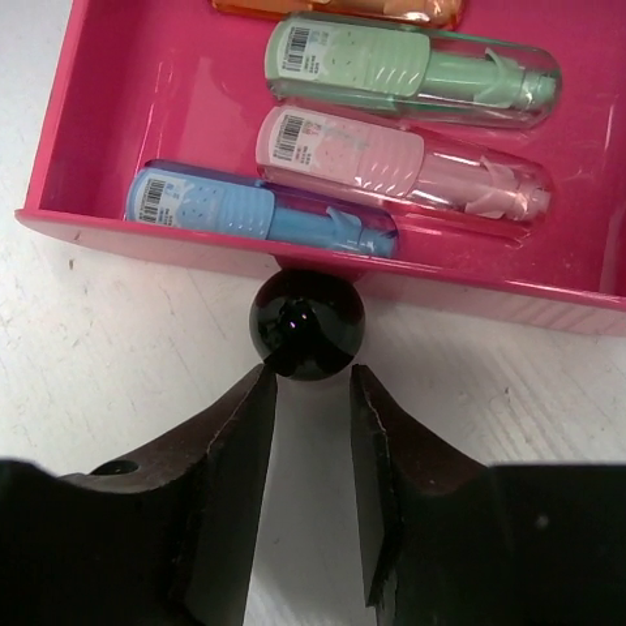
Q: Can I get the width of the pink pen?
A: 0.021 m
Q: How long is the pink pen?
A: 0.084 m
